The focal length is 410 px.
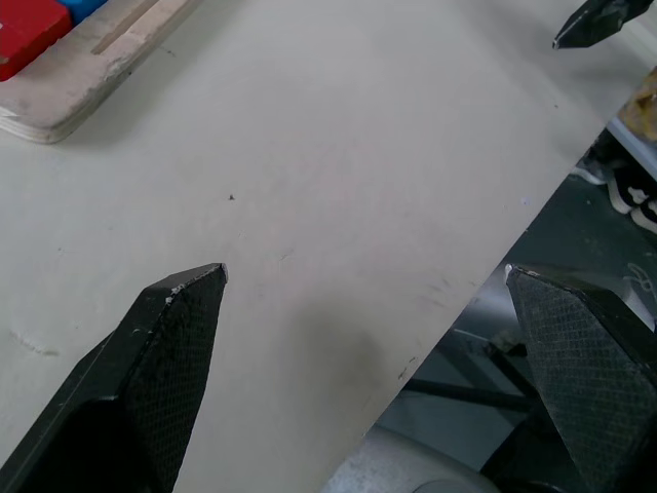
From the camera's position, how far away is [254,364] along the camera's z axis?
0.11 m

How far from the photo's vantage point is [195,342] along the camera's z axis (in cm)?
7.8

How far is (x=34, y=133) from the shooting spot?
11.5cm

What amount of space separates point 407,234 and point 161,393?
4.36 inches

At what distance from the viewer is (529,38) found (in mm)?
259

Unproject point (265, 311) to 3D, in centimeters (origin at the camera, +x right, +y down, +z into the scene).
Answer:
(-1.9, 1.9, 12.3)

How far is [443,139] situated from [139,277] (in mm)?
141

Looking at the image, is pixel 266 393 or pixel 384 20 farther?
pixel 384 20

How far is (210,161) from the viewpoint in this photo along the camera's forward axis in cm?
13.7

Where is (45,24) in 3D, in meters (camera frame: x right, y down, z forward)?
(-0.086, -0.068, 0.122)

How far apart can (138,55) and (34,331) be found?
96 millimetres

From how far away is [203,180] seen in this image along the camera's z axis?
5.26 inches

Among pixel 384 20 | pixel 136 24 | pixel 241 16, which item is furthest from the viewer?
pixel 384 20

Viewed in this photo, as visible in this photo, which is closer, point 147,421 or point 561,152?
point 147,421

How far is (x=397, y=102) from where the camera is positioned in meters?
0.18

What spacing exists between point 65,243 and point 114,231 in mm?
13

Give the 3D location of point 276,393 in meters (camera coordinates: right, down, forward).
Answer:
(-0.015, 0.041, 0.113)

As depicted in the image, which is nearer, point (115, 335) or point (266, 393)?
point (115, 335)

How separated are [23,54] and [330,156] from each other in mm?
100

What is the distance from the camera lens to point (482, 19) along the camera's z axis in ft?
0.81

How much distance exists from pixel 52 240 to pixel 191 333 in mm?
63

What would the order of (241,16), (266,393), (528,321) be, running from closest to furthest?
(528,321) < (266,393) < (241,16)

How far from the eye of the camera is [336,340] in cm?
12.6
